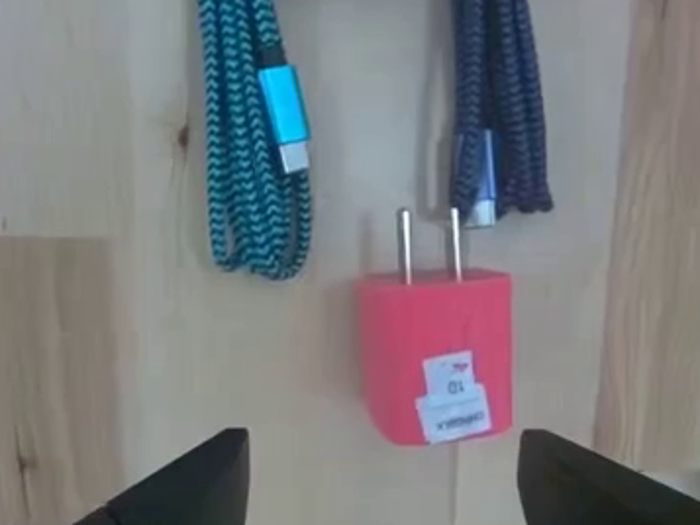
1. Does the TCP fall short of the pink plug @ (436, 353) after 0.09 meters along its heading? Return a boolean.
False
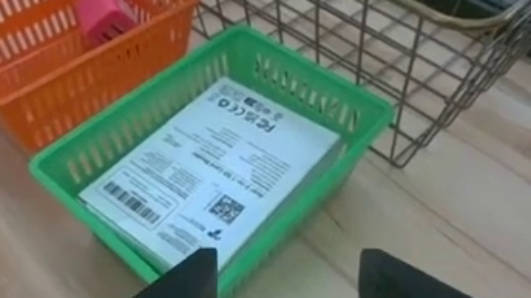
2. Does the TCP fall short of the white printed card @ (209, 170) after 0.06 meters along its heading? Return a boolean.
True
